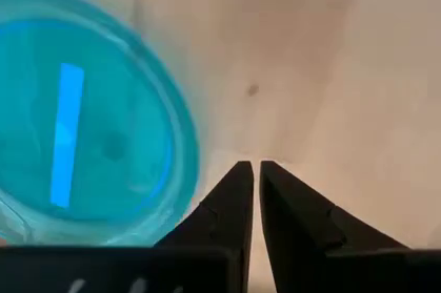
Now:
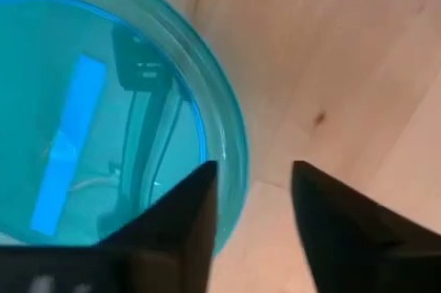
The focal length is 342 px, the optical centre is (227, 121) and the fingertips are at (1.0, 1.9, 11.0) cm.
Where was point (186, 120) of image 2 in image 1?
[145, 104]
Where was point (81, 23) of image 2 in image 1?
[57, 38]
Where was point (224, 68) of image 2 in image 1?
[167, 65]
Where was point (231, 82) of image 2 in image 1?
[173, 74]
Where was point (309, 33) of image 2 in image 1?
[228, 23]
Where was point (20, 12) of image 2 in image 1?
[14, 37]
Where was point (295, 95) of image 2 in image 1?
[227, 74]
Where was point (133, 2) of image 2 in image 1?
[92, 19]
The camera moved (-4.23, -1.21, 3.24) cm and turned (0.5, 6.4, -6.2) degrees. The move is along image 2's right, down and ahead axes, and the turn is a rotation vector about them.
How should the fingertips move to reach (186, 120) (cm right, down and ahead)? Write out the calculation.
Match in image 1: (145, 104)
Lens distortion: small
Without the rotation = (145, 104) rotated by (-0.5, -6.4, 6.2) degrees = (106, 95)
Parallax in x = 106 - 186 = -80 px
Pixels from centre = 106 - 227 = -121 px
Depth = (focal length * move right - pixels from centre * move ahead) / parallax = (342 * (-4.23) - (-121) * 3.24) / (-80) = (-1446.66 - (-392.04)) / (-80) = -1054.62 / (-80) = 13.2 cm
Right of the camera = (x - centre x) * depth / focal length = (186 - 227) * 13.2 / 342 = -1.6 cm
Down from the camera = (y - centre y) * depth / focal length = (120 - 121) * 13.2 / 342 = 0.0 cm
Offset = (right, down, depth) - fingertips = (-1.6, 0.0, 13.2) - (1.0, 1.9, 11.0) = (-2.6, -1.9, 2.2) cm
Between the fingers? no
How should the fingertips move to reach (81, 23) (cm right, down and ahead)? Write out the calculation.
Match in image 1: (57, 38)
Lens distortion: small
Without the rotation = (57, 38) rotated by (-0.5, -6.4, 6.2) degrees = (18, 15)
Parallax in x = 18 - 81 = -63 px
Pixels from centre = 18 - 227 = -209 px
Depth = (focal length * move right - pixels from centre * move ahead) / parallax = (342 * (-4.23) - (-209) * 3.24) / (-63) = (-1446.66 - (-677.16)) / (-63) = -769.5 / (-63) = 12.2 cm
Right of the camera = (x - centre x) * depth / focal length = (81 - 227) * 12.2 / 342 = -5.2 cm
Down from the camera = (y - centre y) * depth / focal length = (23 - 121) * 12.2 / 342 = -3.5 cm
Offset = (right, down, depth) - fingertips = (-5.2, -3.5, 12.2) - (1.0, 1.9, 11.0) = (-6.2, -5.4, 1.2) cm
Between the fingers? no
